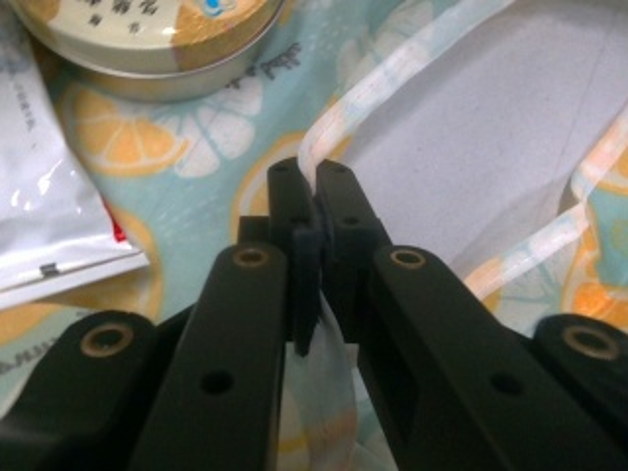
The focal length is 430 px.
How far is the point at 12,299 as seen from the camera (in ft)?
0.25

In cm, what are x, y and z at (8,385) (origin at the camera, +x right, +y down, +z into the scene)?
(-4.8, 2.4, 6.2)

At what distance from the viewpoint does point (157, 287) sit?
0.321 feet

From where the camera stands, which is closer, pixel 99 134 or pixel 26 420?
pixel 26 420

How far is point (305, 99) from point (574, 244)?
0.278ft

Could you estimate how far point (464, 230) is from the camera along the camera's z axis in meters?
0.12

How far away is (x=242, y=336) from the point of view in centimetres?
5.0

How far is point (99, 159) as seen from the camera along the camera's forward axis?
0.338 feet

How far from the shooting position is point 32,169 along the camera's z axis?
8.5 cm

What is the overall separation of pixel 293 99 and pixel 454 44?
45 mm

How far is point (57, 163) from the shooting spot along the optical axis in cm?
8.8

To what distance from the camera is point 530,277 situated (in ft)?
0.40

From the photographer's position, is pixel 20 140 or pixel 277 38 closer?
pixel 20 140

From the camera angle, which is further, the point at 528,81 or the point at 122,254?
the point at 528,81

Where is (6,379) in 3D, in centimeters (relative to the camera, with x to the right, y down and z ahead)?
(-4.9, 2.3, 6.3)

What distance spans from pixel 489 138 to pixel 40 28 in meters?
0.12

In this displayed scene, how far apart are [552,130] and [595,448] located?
0.377ft

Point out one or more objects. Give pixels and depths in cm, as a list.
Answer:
- pale strap [371, 93]: 10.6 cm
